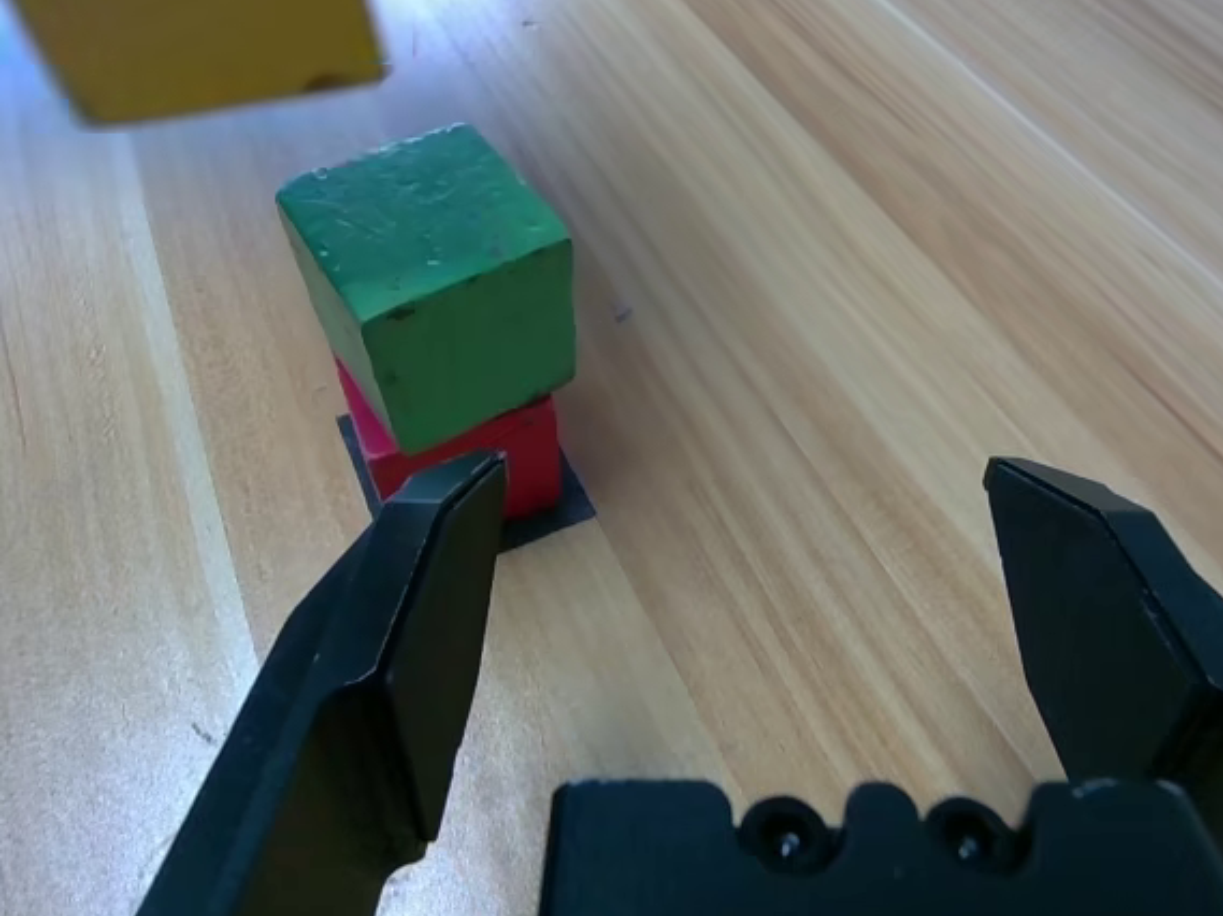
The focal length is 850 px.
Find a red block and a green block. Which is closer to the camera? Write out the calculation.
Red block: pixel (523, 433), depth ≈ 18.2 cm
Green block: pixel (437, 265), depth ≈ 14.4 cm
Comparison: 14.4 < 18.2
Answer: green block
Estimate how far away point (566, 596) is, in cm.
19.6
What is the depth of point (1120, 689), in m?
0.091
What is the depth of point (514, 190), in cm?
15.7
